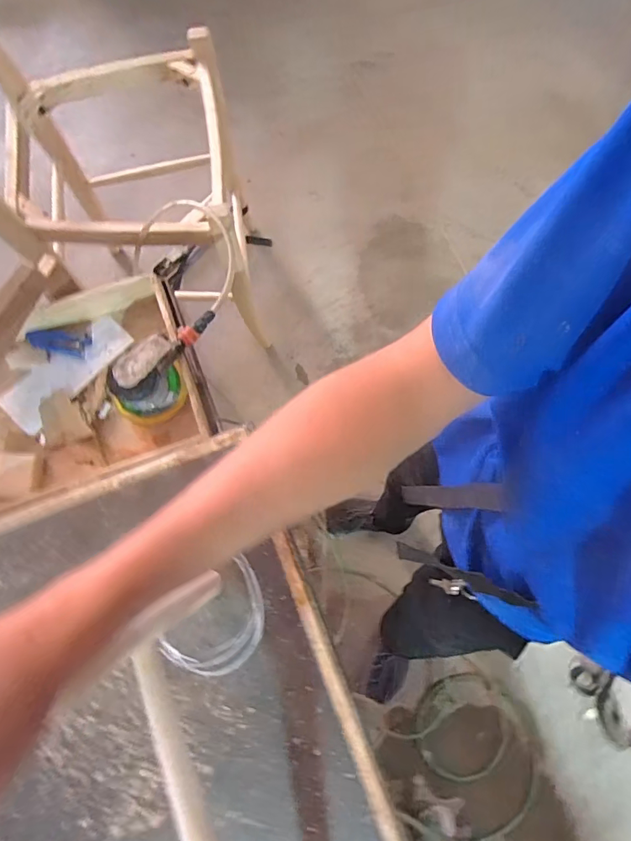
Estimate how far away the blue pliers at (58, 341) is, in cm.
70.0
